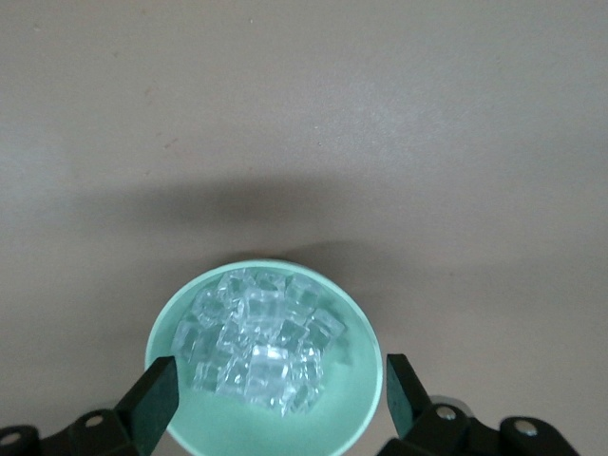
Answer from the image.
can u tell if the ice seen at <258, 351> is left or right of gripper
Left.

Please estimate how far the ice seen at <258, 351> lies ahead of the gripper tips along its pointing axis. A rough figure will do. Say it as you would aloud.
Sixty-six millimetres.

